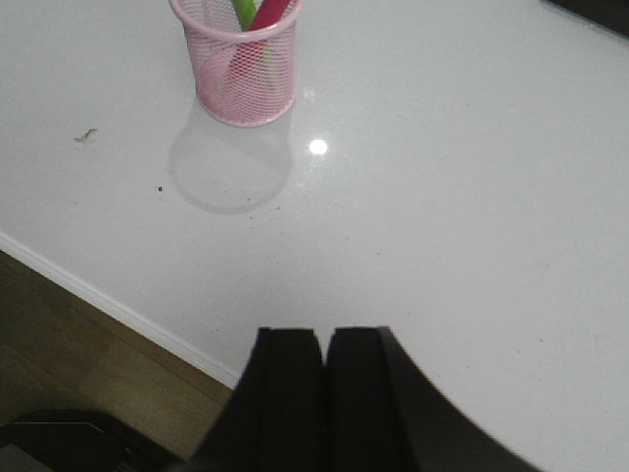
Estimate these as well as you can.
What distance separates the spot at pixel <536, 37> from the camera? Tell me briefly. It's about 46.7 centimeters away.
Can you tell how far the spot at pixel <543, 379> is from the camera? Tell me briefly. About 34.6 centimeters.
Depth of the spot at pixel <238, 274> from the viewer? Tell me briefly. About 36.4 centimeters.
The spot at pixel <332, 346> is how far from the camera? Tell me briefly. I'd estimate 11.0 centimeters.
